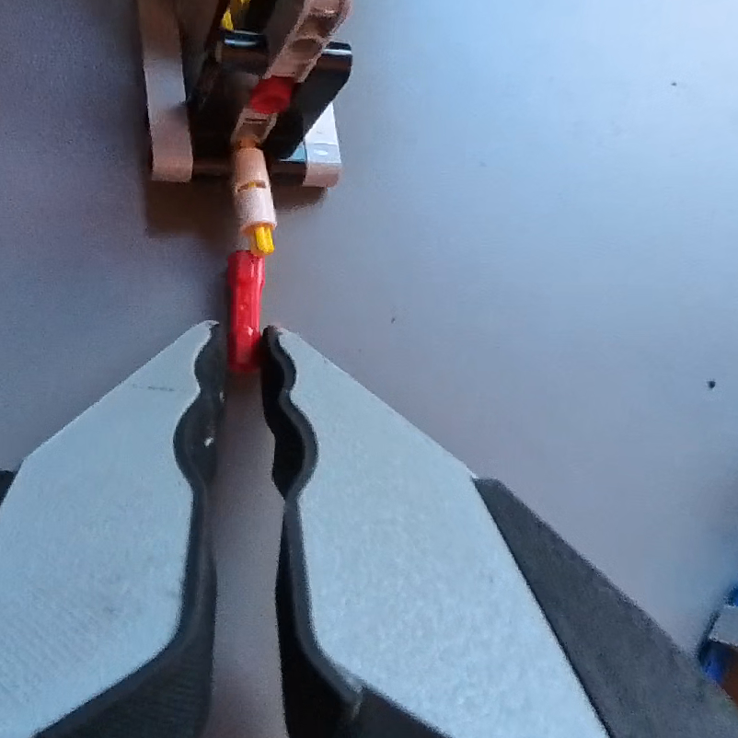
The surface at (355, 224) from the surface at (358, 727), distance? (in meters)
About 0.117 m.
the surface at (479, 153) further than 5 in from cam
Yes.
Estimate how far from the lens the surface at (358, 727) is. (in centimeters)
About 6.7 cm.
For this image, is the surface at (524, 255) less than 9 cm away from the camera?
No.
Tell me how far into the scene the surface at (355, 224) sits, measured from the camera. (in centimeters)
About 16.5 cm.
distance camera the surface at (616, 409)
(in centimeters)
About 17.1 cm.
